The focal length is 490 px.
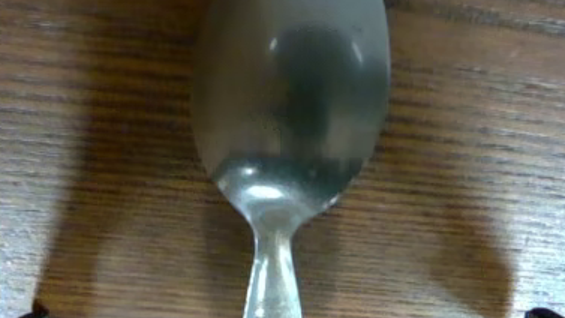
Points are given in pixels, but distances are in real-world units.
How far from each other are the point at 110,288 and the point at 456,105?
0.072 metres

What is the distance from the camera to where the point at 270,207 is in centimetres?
7.1

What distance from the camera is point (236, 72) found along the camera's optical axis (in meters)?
0.067

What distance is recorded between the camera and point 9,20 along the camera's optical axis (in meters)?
0.075

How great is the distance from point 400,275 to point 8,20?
3.18 inches

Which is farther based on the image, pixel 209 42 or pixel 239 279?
pixel 239 279

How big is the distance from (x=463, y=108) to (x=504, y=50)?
0.037 ft

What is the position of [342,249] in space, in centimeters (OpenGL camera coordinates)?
(1.1, -1.7, -9.2)

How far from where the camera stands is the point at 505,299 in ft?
0.319

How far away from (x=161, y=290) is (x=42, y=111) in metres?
0.039

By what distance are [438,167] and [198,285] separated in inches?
1.97

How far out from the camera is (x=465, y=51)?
0.078 metres

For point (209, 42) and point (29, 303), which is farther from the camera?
point (29, 303)

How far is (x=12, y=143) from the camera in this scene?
0.269ft

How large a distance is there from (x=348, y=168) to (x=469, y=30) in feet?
0.099

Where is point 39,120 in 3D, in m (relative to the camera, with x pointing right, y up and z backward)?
(-0.040, 0.006, -0.081)

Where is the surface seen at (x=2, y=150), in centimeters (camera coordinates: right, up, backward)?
(-4.7, 0.1, -8.2)

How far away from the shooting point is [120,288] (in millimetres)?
94

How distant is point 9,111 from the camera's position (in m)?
0.080

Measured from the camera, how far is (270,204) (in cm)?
7.0
